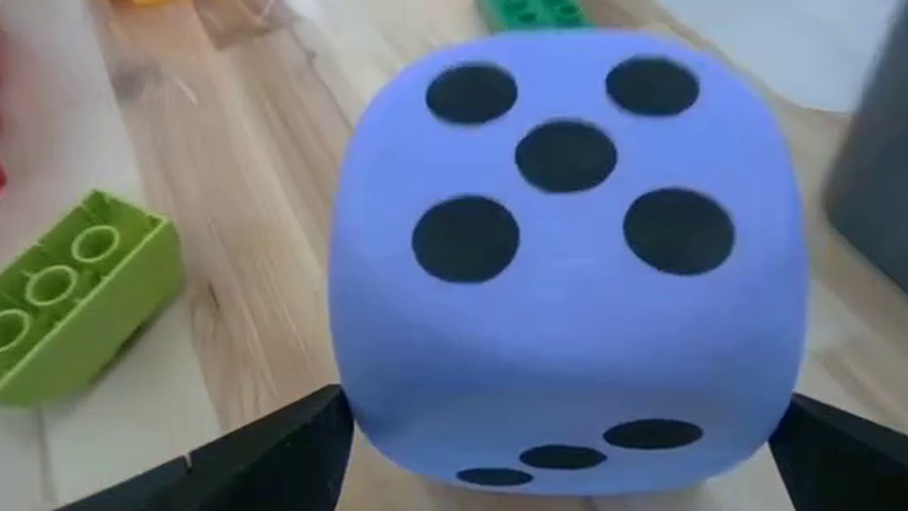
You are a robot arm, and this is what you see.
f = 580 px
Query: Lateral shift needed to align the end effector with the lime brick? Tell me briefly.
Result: It comes to 13.5 cm left.
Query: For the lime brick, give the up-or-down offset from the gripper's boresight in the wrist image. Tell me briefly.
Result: Go 0.4 cm up.
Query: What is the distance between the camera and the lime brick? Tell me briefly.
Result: Maybe 15.4 cm.
